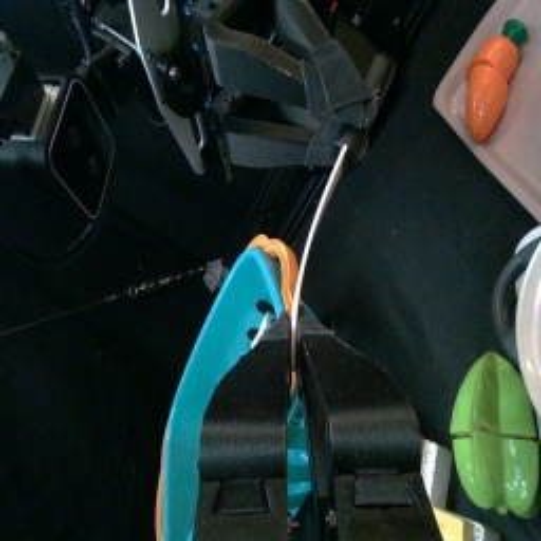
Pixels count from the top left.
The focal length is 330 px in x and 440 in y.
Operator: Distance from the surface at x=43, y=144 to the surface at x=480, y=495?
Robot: Straight line: 30.4 cm.
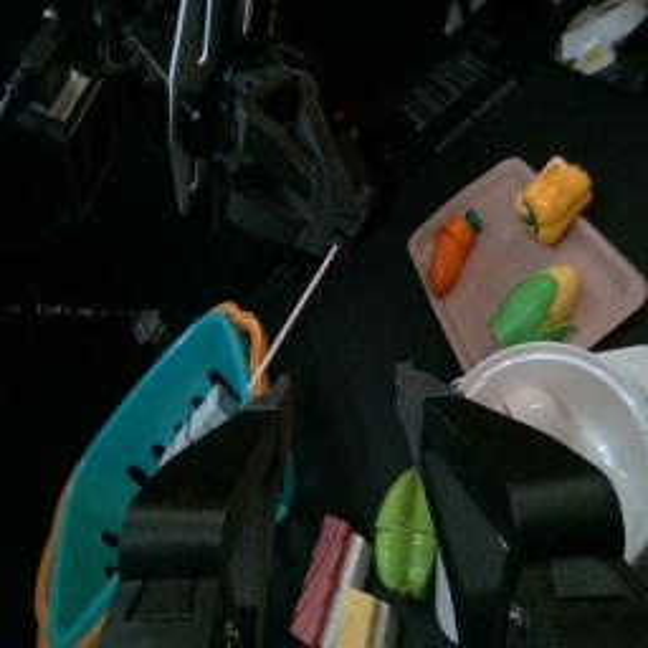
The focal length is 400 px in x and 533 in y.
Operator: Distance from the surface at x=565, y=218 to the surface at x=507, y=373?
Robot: Straight line: 18.7 cm.
